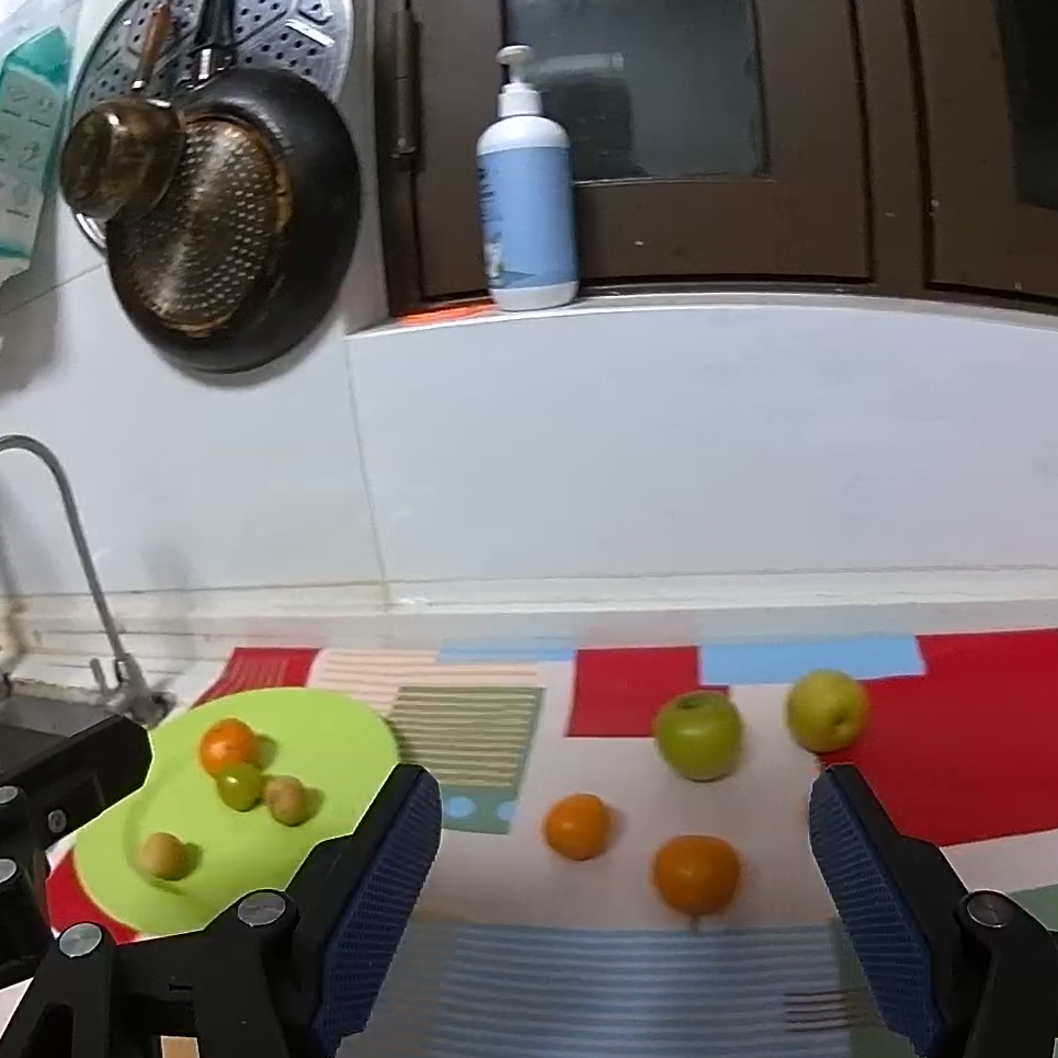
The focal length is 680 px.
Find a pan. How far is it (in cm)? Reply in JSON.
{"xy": [234, 263], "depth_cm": 34.9}
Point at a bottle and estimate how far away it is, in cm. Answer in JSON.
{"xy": [520, 155], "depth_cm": 36.0}
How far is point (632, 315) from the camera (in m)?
0.401
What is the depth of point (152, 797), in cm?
34.3
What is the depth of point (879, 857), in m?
0.084
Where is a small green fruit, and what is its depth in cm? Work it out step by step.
Pixel: (697, 734)
Endpoints: (681, 696), (721, 776)
Apparent size = √((721 - 681)² + (776 - 696)²) = 89 px
Real size ≈ 5.0 cm
Distance = focal length · real size / apparent size = 680 · 5.0 / 89 = 38.2 cm
